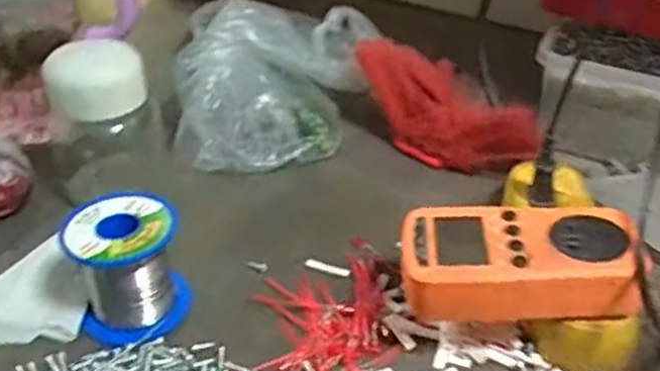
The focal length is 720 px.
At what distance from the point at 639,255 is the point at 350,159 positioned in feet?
0.845

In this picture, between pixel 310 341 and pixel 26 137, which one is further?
pixel 26 137

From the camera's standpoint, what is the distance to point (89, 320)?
421mm

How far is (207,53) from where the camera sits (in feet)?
1.900

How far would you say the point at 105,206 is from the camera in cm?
41.7

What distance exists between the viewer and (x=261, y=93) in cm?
57.2

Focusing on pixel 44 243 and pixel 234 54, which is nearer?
pixel 44 243

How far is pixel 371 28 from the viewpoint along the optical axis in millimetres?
652

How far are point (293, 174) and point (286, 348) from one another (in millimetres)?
174

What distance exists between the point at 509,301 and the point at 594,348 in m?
0.058

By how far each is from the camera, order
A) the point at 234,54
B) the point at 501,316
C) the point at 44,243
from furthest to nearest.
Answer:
1. the point at 234,54
2. the point at 44,243
3. the point at 501,316

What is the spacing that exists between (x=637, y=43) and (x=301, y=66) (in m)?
0.284

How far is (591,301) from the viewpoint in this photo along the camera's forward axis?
37.8 centimetres

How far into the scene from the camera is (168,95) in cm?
63.0

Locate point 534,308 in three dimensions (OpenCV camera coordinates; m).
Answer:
(0.106, 0.064, 0.377)

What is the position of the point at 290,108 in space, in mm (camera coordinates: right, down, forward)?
(-31, -60, 567)

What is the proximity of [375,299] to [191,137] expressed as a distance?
19.9cm

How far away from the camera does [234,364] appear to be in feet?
1.330

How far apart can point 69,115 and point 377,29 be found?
29.7 cm

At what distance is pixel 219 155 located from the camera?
549mm

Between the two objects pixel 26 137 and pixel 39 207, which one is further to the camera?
pixel 26 137

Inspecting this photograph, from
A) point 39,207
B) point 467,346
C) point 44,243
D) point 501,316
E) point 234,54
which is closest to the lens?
point 501,316

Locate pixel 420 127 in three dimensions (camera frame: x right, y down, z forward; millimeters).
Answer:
(72, -46, 577)
